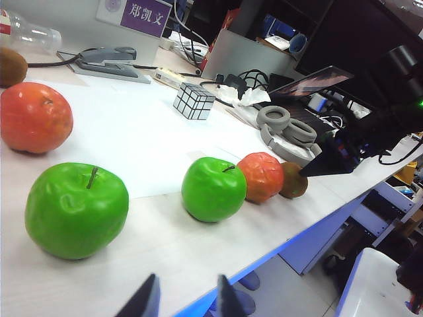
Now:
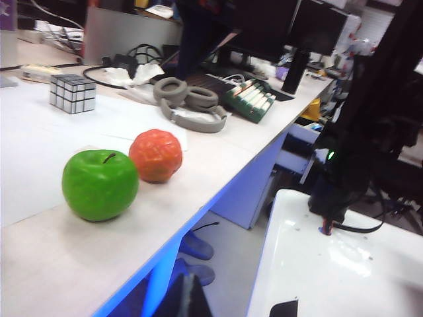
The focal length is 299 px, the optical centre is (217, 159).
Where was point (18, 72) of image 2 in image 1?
[152, 73]
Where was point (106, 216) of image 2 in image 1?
[211, 219]
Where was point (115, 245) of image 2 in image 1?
[212, 247]
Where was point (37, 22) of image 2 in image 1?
[173, 32]
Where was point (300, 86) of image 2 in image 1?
[398, 144]
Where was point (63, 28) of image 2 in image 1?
[191, 42]
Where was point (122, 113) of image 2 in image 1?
[227, 128]
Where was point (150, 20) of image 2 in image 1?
[266, 49]
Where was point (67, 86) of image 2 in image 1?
[193, 95]
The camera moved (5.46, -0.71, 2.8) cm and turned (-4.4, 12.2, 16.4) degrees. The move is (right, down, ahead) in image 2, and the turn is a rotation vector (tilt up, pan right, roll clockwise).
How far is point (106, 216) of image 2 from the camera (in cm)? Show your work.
Match in image 1: (211, 219)
Lens distortion: small
Corrected for the turn = (211, 219) rotated by (4.4, -12.2, -16.4) degrees = (162, 205)
Shift in x = 162 - 106 = 56 px
Pixels from centre = 162 - 217 = -55 px
Depth = (focal length * move right - pixels from centre * move ahead) / shift = (299 * 5.46 - (-55) * 2.8) / 56 = (1632.54 - (-154)) / 56 = 1786.54 / 56 = 31.9 cm
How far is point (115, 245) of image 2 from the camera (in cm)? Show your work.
Match in image 1: (212, 247)
Lens distortion: small
Corrected for the turn = (212, 247) rotated by (4.4, -12.2, -16.4) degrees = (171, 231)
Shift in x = 171 - 115 = 56 px
Pixels from centre = 171 - 217 = -46 px
Depth = (focal length * move right - pixels from centre * move ahead) / shift = (299 * 5.46 - (-46) * 2.8) / 56 = (1632.54 - (-128.8)) / 56 = 1761.34 / 56 = 31.5 cm
